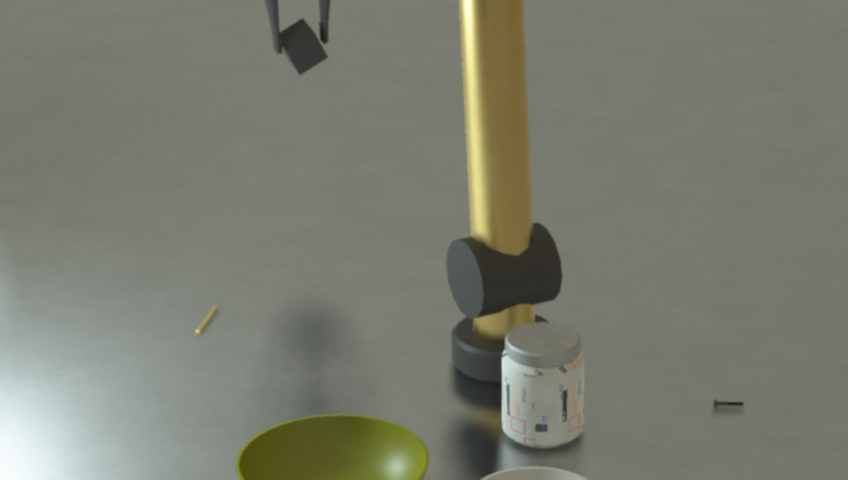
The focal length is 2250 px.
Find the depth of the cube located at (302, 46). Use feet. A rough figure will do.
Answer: 9
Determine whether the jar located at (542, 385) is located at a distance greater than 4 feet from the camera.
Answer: Yes
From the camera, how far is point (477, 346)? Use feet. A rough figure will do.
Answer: 7
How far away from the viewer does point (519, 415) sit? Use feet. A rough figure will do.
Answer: 7
